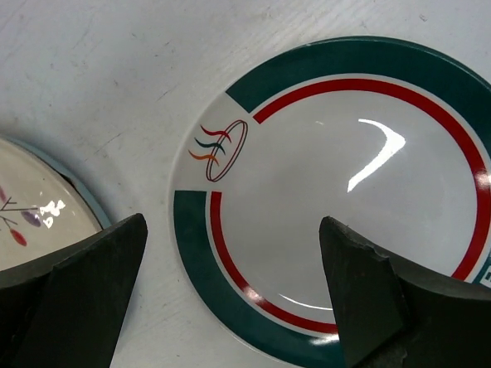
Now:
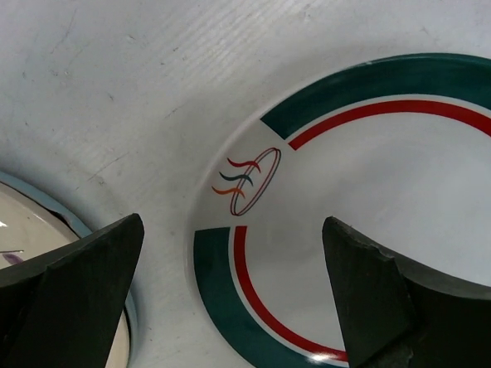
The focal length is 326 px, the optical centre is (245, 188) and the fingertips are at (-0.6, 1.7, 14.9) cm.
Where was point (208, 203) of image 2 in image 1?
[186, 165]
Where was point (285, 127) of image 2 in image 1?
[249, 101]
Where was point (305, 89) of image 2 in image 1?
[261, 67]
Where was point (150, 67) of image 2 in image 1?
[147, 58]
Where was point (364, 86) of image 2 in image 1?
[312, 65]
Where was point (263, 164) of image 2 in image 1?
[232, 135]
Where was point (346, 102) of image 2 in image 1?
[299, 80]
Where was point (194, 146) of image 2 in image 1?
[180, 124]
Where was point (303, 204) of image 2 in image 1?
[271, 174]
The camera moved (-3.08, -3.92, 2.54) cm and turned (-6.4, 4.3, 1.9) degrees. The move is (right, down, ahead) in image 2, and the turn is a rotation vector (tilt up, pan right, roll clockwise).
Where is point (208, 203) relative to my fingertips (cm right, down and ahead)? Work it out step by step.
Same point in image 1: (186, 165)
Lens distortion: small
With the camera's turn undone = (186, 165) rotated by (6.4, -4.3, -1.9) degrees = (158, 130)
Parallax in y = 130 − 203 = -73 px
Pixels from centre = 130 − 188 = -58 px
Depth = (focal length × move down − pixels from centre × move ahead) ÷ parallax = (326 × (-3.92) − (-58) × 2.54) ÷ (-73) = (-1277.92 − (-147.32)) ÷ (-73) = -1130.6 ÷ (-73) = 15.5 cm
Right of the camera = (x − centre x) × depth ÷ focal length = (208 − 245) × 15.5 ÷ 326 = -1.8 cm
Down from the camera = (y − centre y) × depth ÷ focal length = (203 − 188) × 15.5 ÷ 326 = 0.7 cm
From the fingertips = (right, down, depth) − fingertips = (-1.8, 0.7, 15.5) − (-0.6, 1.7, 14.9) = (-1.2, -1.0, 0.6) cm
Between the fingers? maybe
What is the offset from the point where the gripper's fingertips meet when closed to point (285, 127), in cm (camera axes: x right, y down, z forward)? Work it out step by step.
Same point in image 1: (249, 101)
Lens distortion: small
With the camera's turn undone = (249, 101) rotated by (6.4, -4.3, -1.9) degrees = (221, 61)
Parallax in y = 61 − 127 = -66 px
Pixels from centre = 61 − 188 = -127 px
Depth = (focal length × move down − pixels from centre × move ahead) ÷ parallax = (326 × (-3.92) − (-127) × 2.54) ÷ (-66) = (-1277.92 − (-322.58)) ÷ (-66) = -955.34 ÷ (-66) = 14.5 cm
Right of the camera = (x − centre x) × depth ÷ focal length = (285 − 245) × 14.5 ÷ 326 = 1.8 cm
Down from the camera = (y − centre y) × depth ÷ focal length = (127 − 188) × 14.5 ÷ 326 = -2.7 cm
From the fingertips = (right, down, depth) − fingertips = (1.8, -2.7, 14.5) − (-0.6, 1.7, 14.9) = (2.4, -4.4, -0.4) cm
Between the fingers? no
